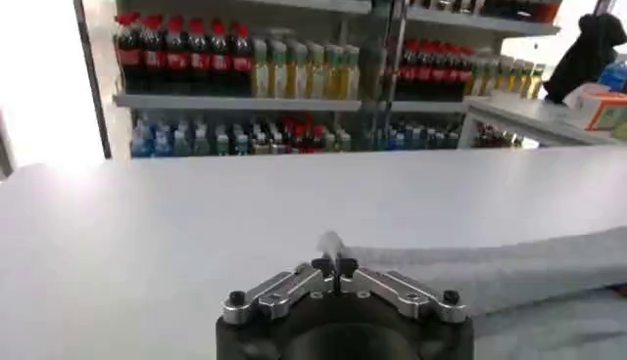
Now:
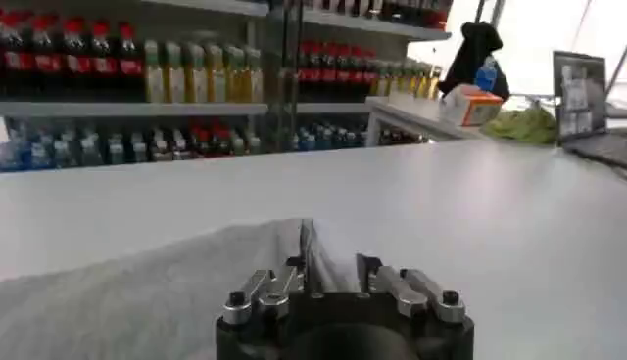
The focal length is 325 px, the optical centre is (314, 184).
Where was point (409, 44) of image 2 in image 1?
[505, 41]
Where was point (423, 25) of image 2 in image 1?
[530, 20]
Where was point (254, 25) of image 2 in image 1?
[347, 23]
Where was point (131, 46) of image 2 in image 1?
[244, 44]
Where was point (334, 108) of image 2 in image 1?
[426, 106]
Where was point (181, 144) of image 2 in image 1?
[278, 137]
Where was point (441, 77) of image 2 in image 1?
[544, 76]
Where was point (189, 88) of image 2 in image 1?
[291, 84]
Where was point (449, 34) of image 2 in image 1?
[558, 29]
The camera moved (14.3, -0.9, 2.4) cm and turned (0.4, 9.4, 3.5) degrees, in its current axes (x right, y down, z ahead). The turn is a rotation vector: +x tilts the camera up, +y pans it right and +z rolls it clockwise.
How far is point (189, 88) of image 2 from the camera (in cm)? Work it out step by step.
Same point in image 1: (291, 84)
Lens distortion: small
With the camera's turn undone = (291, 84) rotated by (-0.4, -9.4, -3.5) degrees = (230, 87)
Parallax in x = 230 - 189 = 41 px
Pixels from centre = 230 - 314 = -84 px
Depth = (focal length × move right - pixels from centre × move ahead) / parallax = (325 × 14.3 - (-84) × 2.4) / 41 = (4647.5 - (-201.6)) / 41 = 4849.1 / 41 = 118.3 cm
